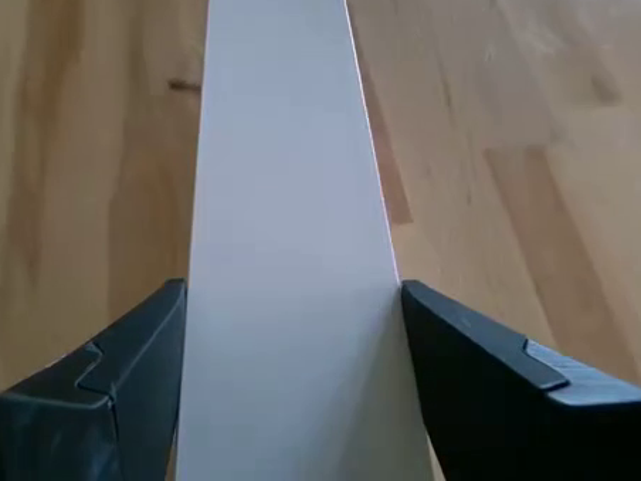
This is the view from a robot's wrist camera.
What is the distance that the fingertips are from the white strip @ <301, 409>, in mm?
Approx. 27 mm.
